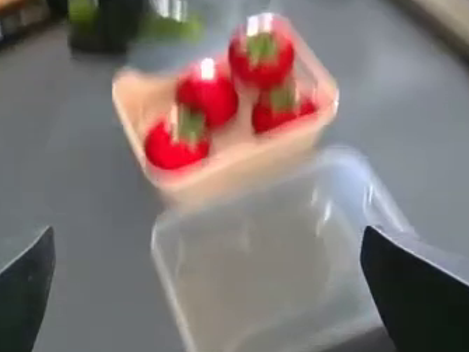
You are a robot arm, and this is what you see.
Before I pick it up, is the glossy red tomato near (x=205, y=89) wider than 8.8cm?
no
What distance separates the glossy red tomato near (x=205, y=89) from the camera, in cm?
roughly 47.2cm
